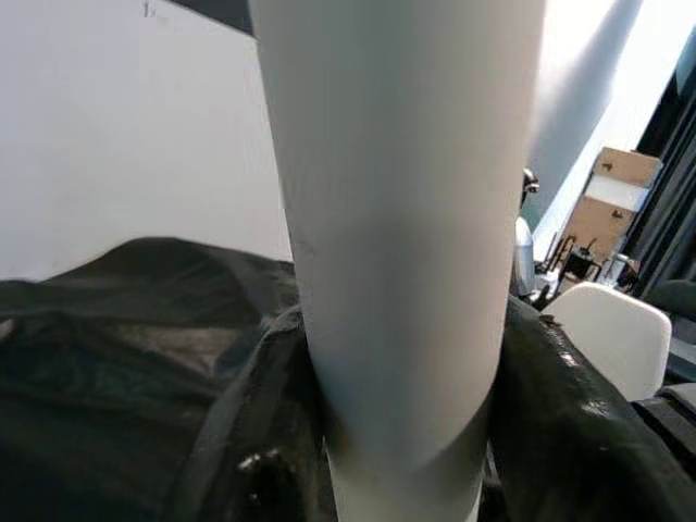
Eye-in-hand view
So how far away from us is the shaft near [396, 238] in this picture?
0.056 metres
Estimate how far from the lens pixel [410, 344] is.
0.061 metres
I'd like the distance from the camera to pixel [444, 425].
0.068 metres
